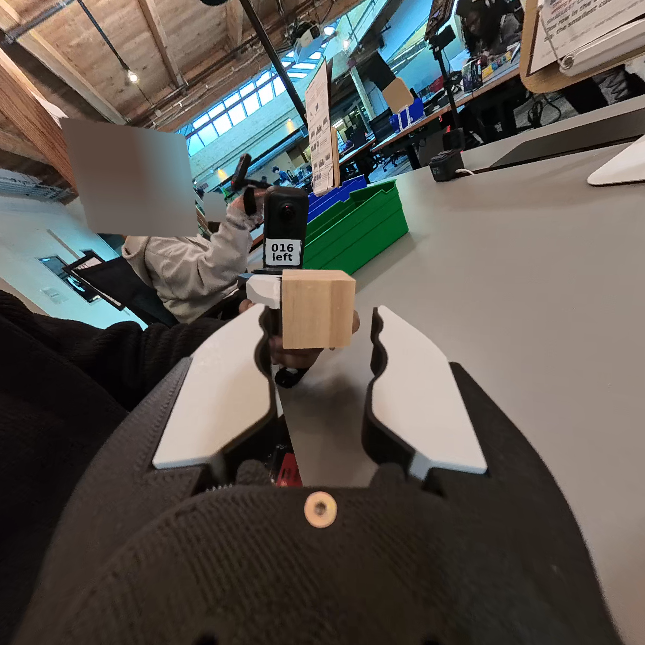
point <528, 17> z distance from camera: 31.0cm
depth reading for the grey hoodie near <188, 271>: 97.3cm
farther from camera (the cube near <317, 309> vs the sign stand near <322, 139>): The sign stand
